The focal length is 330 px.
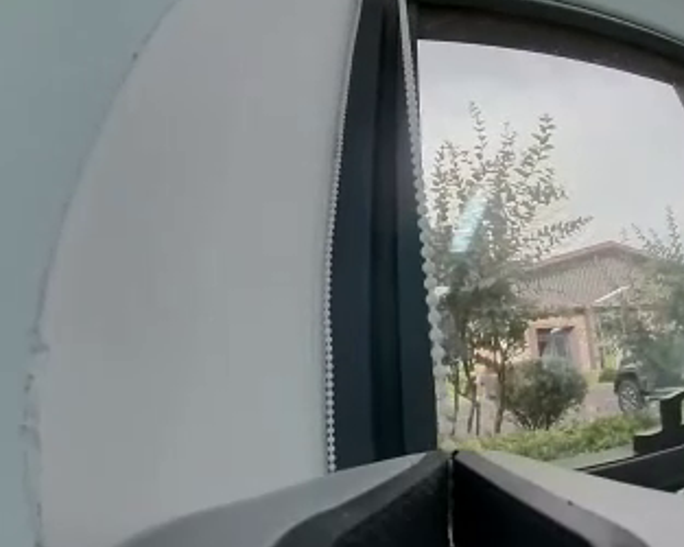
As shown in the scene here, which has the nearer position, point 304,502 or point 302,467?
point 304,502

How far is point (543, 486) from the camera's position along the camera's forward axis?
6.3 centimetres

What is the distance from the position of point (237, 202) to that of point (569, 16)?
0.641 metres

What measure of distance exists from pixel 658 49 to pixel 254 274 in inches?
32.45

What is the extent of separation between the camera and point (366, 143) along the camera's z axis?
323 mm

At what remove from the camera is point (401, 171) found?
0.349 m

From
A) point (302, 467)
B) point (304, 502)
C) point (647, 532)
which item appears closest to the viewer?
point (647, 532)

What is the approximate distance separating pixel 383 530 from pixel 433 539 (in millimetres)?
32

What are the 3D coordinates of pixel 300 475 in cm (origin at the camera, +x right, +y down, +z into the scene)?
(-3.8, 15.0, 23.0)

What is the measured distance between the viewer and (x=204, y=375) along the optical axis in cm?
25.9

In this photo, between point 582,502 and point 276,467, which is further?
point 276,467

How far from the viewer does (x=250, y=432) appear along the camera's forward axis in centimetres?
24.4

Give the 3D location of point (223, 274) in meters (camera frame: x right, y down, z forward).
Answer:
(-0.099, 0.000, 0.283)

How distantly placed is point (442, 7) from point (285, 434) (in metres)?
0.660

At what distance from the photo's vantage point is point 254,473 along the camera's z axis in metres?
0.234

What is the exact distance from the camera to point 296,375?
25.5 centimetres

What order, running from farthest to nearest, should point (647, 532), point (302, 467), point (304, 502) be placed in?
point (302, 467) → point (304, 502) → point (647, 532)

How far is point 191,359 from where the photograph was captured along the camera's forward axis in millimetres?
263

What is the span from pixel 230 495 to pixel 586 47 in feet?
2.693

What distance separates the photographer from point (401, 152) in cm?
35.7

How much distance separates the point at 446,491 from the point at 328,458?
0.167m

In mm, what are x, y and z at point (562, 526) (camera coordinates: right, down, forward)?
(42, 53, 46)

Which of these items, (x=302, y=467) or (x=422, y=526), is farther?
(x=302, y=467)
